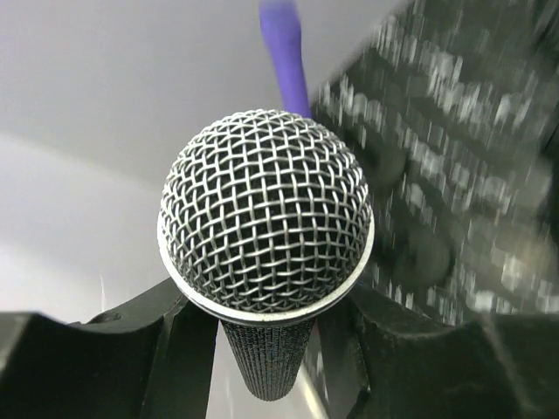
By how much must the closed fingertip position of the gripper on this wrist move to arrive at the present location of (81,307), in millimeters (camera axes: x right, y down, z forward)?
(-250, 107, 296)

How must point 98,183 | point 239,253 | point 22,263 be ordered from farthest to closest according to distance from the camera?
point 98,183
point 22,263
point 239,253

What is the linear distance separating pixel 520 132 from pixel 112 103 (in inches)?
26.32

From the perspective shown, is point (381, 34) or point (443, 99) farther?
point (381, 34)

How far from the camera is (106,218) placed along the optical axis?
0.575 meters

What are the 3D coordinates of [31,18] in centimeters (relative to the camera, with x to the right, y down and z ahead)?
(-34.4, -27.6, 48.3)

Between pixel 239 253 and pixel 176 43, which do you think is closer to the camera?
pixel 239 253

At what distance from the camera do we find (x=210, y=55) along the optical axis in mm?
620

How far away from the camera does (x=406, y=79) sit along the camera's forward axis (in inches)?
24.85

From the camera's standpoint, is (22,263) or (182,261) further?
(22,263)

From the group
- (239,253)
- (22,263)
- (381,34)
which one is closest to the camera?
(239,253)

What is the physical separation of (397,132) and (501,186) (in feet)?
0.627

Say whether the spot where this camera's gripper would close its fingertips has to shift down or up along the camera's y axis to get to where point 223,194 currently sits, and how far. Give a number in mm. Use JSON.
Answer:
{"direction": "up", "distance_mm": 22}

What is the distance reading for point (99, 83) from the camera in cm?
58.0

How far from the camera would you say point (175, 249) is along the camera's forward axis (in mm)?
85

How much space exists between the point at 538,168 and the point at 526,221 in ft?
0.249

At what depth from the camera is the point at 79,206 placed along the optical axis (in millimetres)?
550

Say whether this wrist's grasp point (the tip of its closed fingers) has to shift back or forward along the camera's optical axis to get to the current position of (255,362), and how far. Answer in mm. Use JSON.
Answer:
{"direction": "back", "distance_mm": 22}

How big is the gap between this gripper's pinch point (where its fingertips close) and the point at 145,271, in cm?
47.1

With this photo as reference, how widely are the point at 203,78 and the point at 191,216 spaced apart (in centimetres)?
63.1

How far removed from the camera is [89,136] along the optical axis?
64.4 centimetres

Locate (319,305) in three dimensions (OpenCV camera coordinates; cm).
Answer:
(1.1, 2.3, 8.4)

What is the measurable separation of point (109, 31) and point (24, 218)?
31.1 cm

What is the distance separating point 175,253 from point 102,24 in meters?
0.580

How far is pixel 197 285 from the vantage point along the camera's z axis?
0.270ft

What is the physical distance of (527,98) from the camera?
1.639 ft

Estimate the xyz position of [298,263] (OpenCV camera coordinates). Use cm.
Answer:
(0.6, 1.1, 7.7)
